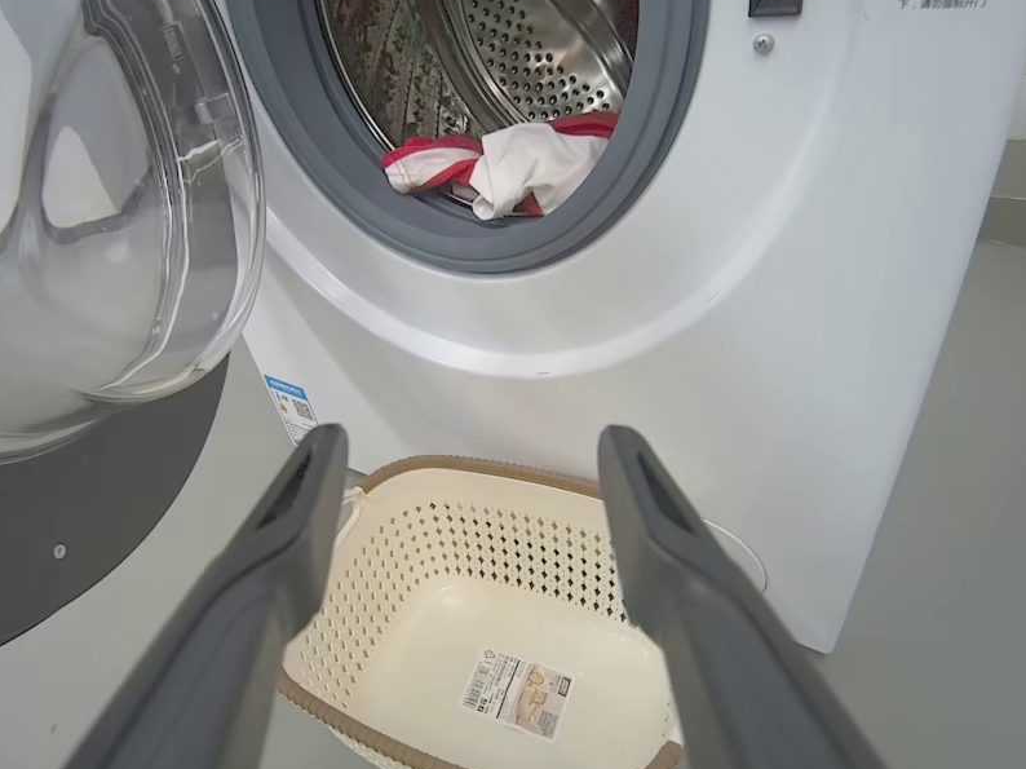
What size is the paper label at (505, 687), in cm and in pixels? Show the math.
Physical size ≈ 8.3 cm
Opposite edges: (471, 675), (564, 709)
Size in pixels = √((564 - 471)² + (709 - 675)²) = 99 px
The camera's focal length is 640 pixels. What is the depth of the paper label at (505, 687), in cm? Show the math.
Distance = focal length · physical size / size in pixels = 640 · 8.3 / 99 = 53.7 cm
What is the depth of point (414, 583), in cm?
62.6
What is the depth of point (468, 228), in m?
0.480
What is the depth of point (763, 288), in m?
0.333
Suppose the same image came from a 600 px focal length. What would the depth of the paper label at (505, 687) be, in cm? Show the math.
Distance = focal length · physical size / size in pixels = 600 · 8.3 / 99 = 50.3 cm
